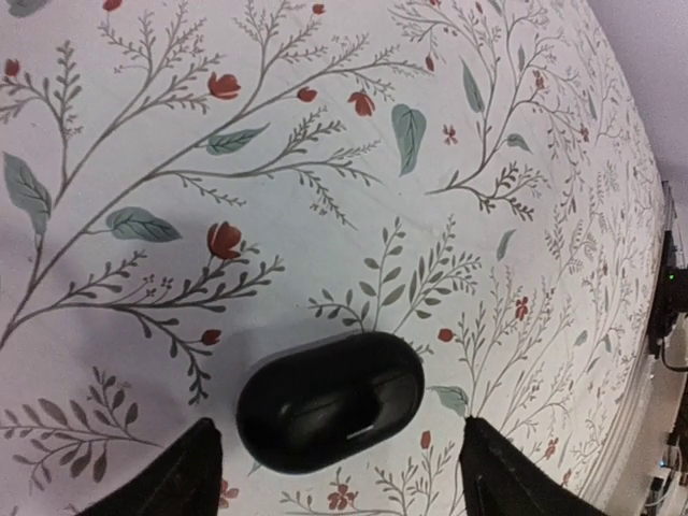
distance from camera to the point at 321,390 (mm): 102
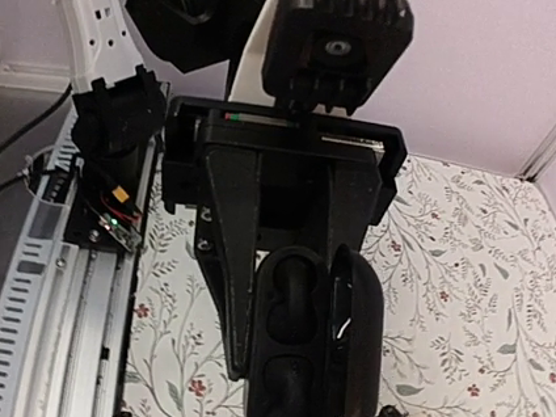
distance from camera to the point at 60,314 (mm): 383
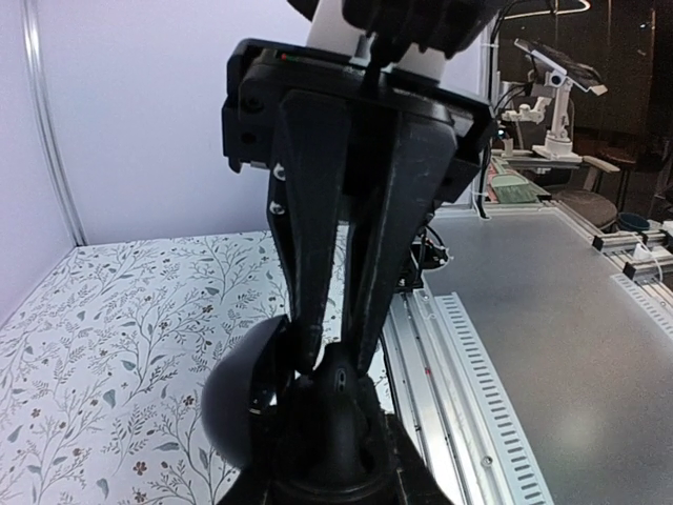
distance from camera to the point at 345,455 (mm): 65
